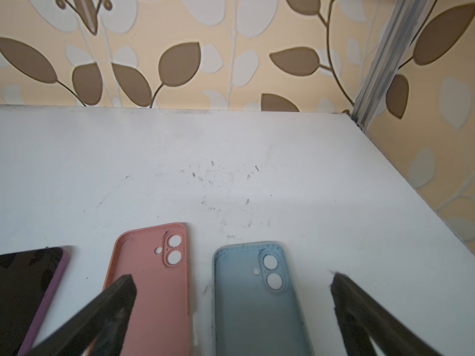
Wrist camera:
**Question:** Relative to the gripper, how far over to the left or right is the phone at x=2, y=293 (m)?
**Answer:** left 0.202 meters

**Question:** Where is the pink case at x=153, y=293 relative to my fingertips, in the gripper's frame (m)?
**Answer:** left 0.070 meters / down 0.083 meters / forward 0.054 meters

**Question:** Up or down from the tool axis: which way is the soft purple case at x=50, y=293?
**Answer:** down

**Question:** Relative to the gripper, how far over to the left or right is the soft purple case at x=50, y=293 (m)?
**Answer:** left 0.162 meters

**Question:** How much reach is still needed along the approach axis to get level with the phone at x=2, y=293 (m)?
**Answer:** roughly 0.050 meters

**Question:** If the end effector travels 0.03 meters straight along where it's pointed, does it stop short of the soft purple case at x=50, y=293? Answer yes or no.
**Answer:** yes

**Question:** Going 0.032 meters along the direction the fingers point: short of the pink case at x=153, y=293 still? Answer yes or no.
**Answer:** yes

